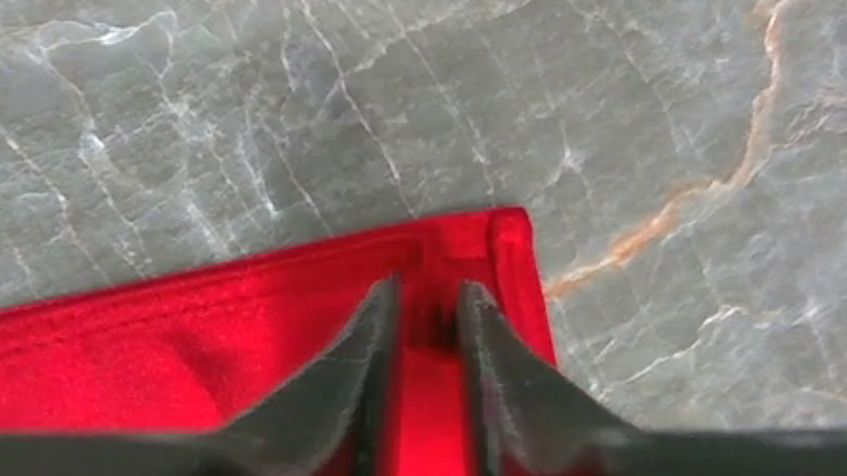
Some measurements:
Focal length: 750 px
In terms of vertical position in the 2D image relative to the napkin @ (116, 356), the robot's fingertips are further up.
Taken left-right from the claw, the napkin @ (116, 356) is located 62mm left.
